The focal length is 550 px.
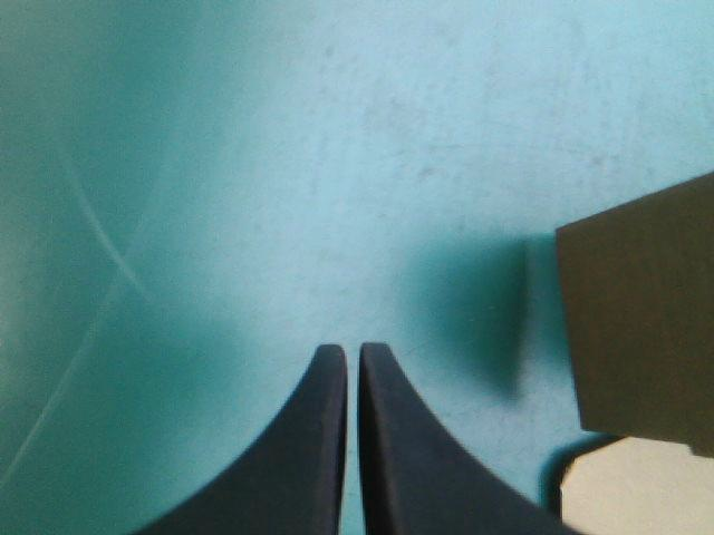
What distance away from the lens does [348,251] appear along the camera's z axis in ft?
0.794

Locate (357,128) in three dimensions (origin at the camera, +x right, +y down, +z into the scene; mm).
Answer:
(2, -51, 250)

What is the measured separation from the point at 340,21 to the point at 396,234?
0.334ft

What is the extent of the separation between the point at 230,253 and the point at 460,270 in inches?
4.12

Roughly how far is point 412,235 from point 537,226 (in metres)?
0.066

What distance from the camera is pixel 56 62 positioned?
0.220 meters

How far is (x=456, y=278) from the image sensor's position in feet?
0.836

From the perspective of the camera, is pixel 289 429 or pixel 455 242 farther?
pixel 455 242

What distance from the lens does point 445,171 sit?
0.260m

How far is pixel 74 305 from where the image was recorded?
0.694ft

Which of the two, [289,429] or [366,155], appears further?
[366,155]

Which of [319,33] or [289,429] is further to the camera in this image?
[319,33]

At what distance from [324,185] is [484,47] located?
11.0 centimetres

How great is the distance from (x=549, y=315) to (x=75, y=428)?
208 mm

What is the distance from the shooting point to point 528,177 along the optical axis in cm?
27.2

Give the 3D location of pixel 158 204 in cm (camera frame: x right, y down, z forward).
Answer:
(-7.8, -1.4, 22.4)

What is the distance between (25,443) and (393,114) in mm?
198

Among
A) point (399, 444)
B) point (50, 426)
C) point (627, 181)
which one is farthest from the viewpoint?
point (627, 181)

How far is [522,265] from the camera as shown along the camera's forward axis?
0.265 m

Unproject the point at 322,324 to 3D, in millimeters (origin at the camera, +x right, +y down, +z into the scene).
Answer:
(-13, 36, 235)

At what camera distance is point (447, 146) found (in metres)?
0.262

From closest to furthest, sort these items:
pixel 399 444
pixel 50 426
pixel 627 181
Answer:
pixel 399 444
pixel 50 426
pixel 627 181

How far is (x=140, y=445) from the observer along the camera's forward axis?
21.1 cm
